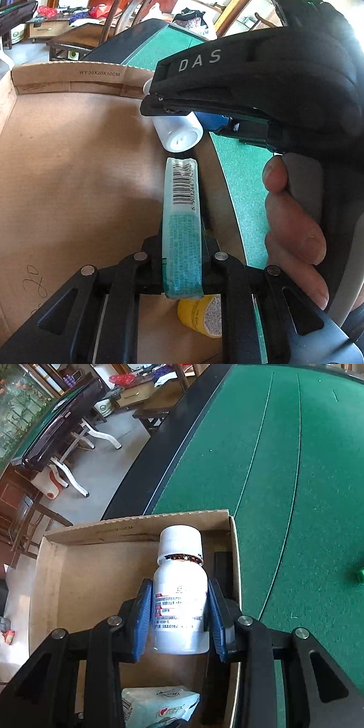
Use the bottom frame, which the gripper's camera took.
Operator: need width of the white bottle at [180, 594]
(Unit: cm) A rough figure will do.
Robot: 3
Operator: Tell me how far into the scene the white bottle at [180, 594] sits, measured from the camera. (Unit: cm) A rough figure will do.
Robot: 10
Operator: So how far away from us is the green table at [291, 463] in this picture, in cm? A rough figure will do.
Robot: 16
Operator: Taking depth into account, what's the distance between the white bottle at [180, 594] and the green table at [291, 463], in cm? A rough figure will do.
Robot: 17
